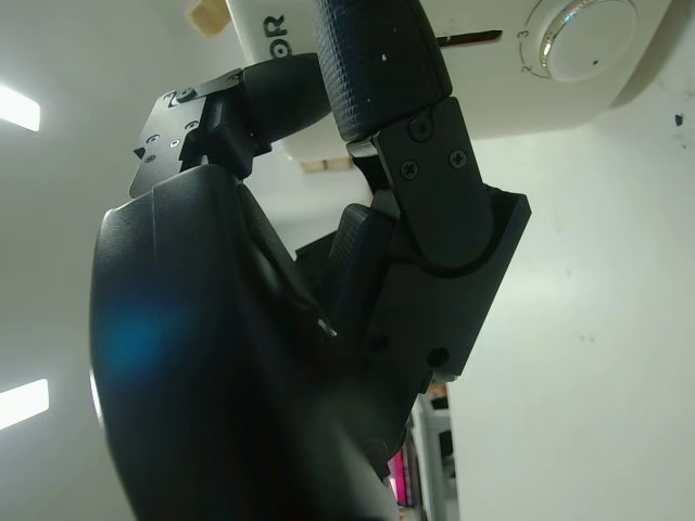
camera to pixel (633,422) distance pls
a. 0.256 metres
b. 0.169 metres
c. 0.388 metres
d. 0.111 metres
b
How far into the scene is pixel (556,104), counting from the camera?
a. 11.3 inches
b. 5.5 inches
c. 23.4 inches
b
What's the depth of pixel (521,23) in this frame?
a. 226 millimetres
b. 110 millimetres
b
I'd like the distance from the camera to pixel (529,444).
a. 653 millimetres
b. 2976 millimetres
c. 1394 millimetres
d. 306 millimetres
d
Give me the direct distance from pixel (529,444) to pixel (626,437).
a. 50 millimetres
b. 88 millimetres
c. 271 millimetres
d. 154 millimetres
d
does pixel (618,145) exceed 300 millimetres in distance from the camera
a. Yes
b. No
b
